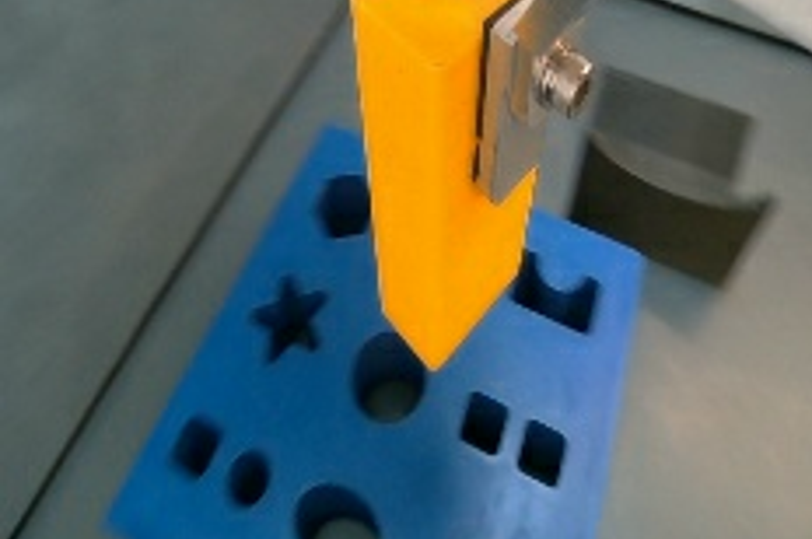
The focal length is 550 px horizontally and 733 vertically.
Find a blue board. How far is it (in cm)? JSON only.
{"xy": [362, 509], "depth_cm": 29.0}
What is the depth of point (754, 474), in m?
0.332
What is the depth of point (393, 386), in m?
0.352
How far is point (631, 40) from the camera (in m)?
0.509
